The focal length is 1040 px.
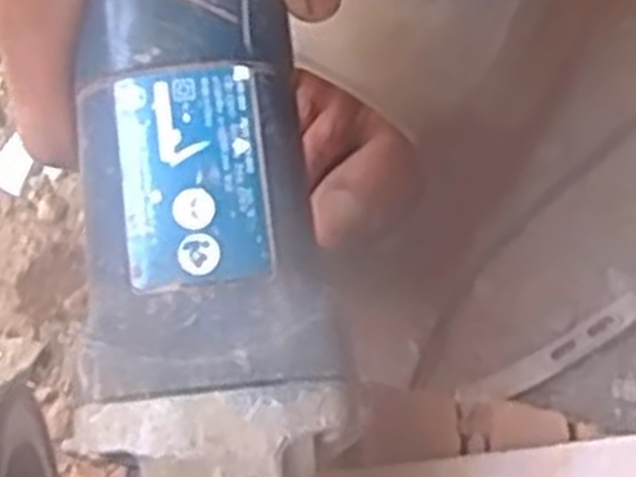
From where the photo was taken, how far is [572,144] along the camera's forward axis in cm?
46.5

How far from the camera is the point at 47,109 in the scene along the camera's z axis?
0.279 m

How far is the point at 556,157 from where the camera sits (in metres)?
0.463

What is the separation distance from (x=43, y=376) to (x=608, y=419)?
22.9cm

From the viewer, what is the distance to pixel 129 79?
266mm

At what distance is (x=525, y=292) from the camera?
1.455 ft

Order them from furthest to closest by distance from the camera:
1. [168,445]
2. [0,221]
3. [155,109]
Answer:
[0,221]
[155,109]
[168,445]

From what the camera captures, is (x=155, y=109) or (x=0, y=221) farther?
(x=0, y=221)

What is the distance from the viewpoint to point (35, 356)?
424 millimetres

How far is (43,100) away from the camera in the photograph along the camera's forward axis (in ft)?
0.909

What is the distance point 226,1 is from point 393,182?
150 mm

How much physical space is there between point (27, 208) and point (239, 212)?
0.233 meters

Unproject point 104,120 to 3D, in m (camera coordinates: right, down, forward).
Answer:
(-0.056, -0.031, 0.266)

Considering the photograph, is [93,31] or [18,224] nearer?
[93,31]

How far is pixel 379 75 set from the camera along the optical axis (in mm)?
406

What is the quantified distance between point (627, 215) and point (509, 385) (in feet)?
0.302

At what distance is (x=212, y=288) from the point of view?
0.834ft

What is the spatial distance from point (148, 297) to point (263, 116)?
5.6 centimetres

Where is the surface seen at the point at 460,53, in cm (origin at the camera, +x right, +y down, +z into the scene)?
(5.3, -7.0, 39.9)

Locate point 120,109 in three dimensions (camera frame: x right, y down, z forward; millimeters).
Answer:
(-51, -34, 265)

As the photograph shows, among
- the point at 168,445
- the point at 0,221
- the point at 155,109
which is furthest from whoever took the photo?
the point at 0,221

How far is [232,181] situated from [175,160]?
0.051ft
